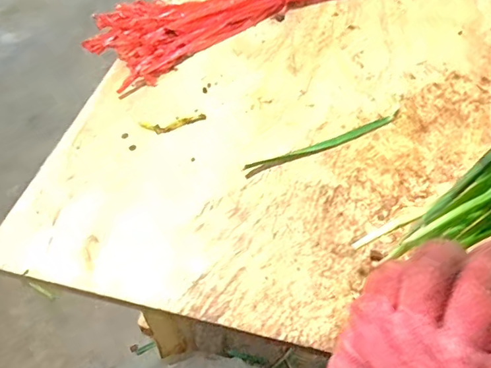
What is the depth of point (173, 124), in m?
0.427
